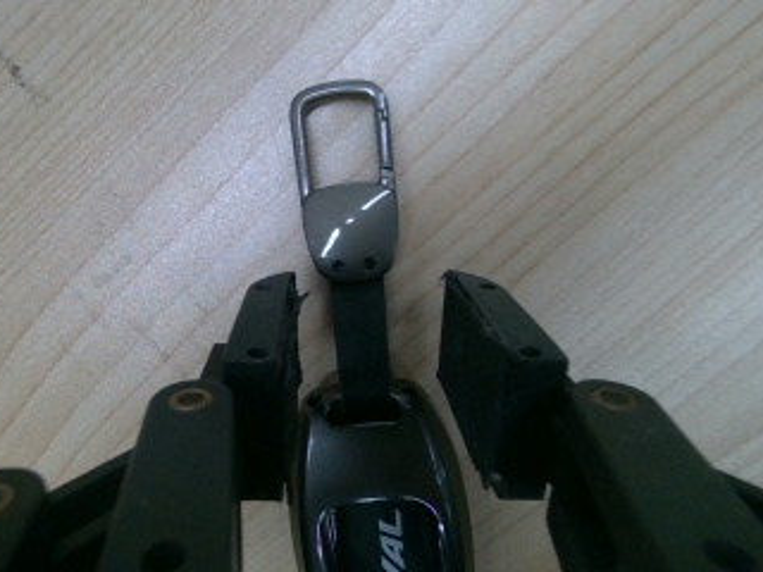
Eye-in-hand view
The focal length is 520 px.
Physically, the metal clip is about 4 cm in length.
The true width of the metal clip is 2 cm.
